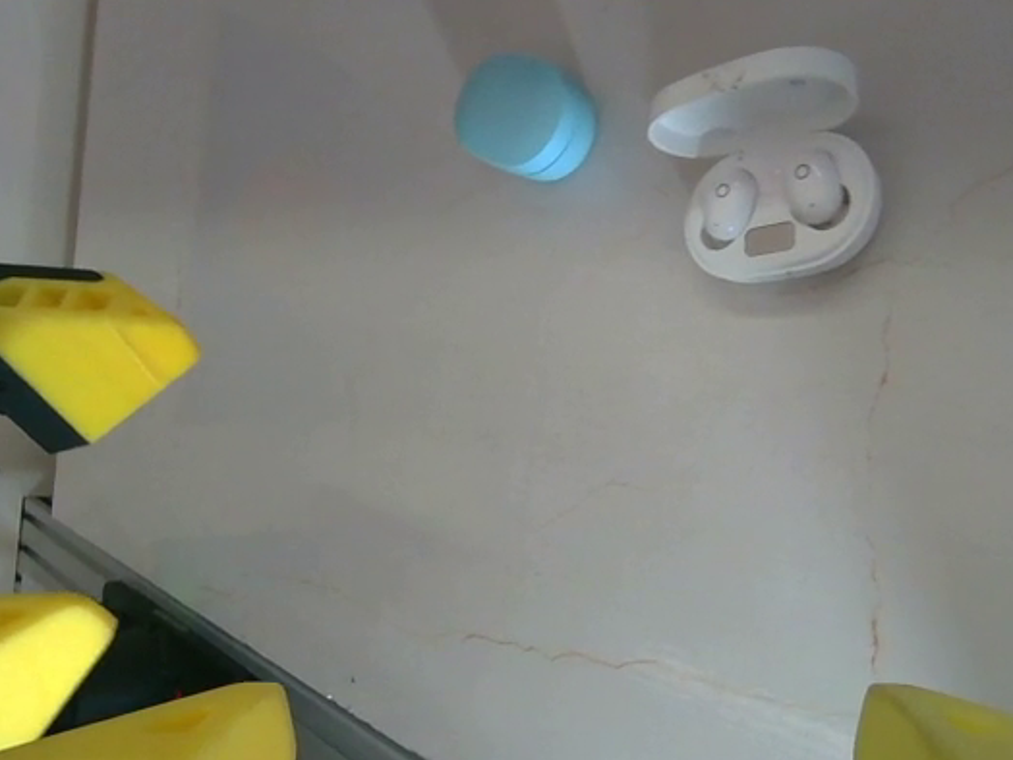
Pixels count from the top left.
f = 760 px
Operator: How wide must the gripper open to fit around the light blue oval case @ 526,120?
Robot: Approximately 40 millimeters
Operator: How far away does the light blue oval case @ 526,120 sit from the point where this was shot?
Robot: Approximately 279 millimeters
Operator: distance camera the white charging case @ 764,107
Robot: Approximately 216 millimeters
